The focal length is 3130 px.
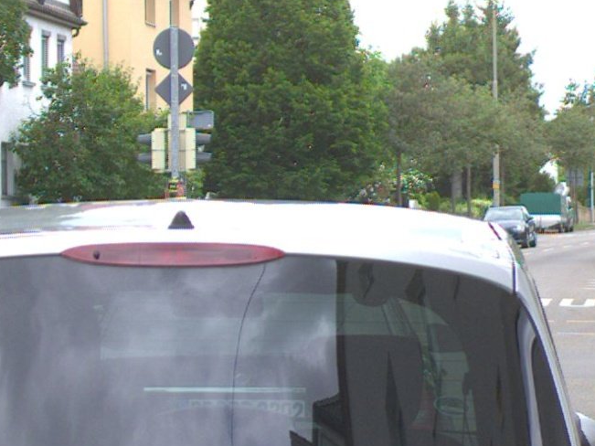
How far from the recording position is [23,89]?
79960 mm

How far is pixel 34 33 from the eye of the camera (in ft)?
245

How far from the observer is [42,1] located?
247 ft

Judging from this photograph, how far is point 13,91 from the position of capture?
79.4 metres
